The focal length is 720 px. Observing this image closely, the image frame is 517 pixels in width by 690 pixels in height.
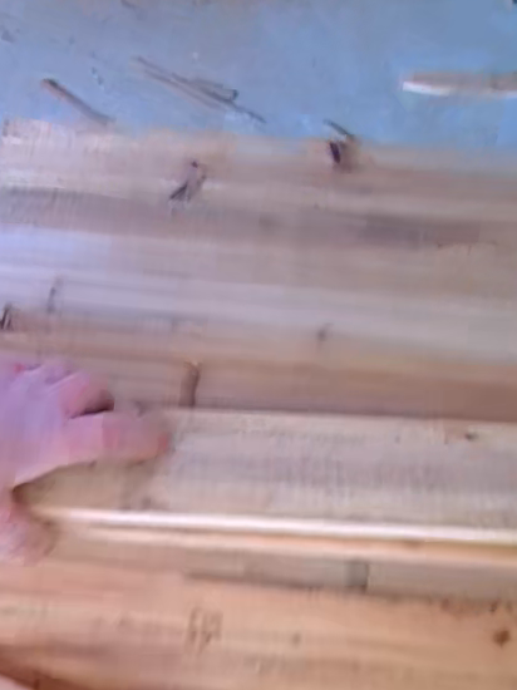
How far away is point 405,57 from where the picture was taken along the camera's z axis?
6.012 ft

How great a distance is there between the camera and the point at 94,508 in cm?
41.3

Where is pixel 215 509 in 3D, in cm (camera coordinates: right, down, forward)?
(-2.5, 9.5, 41.4)

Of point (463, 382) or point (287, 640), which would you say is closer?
point (287, 640)

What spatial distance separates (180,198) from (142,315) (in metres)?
0.107

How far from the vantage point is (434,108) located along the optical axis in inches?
71.25

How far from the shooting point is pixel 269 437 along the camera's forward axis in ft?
1.449

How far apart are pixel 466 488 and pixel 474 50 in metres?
1.628

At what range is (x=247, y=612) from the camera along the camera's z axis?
45.7cm

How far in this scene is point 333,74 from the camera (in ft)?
6.144

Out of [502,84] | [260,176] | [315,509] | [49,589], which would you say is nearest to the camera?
[315,509]

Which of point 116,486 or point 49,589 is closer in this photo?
point 116,486

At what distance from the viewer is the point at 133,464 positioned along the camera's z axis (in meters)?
0.423

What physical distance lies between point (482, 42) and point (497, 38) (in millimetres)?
36

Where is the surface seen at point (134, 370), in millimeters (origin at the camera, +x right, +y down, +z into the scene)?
(-91, 19, 523)

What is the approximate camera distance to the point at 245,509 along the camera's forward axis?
0.414 metres

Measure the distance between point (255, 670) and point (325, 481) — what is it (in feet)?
0.414

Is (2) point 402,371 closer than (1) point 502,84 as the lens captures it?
Yes

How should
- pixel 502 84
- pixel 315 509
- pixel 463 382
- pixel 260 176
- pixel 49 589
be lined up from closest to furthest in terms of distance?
pixel 315 509 → pixel 49 589 → pixel 463 382 → pixel 260 176 → pixel 502 84

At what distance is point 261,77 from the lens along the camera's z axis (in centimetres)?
181.2

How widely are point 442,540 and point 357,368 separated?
0.150 m

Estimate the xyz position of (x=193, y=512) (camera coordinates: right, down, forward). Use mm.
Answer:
(-37, 96, 414)

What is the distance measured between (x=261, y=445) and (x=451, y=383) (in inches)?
6.41
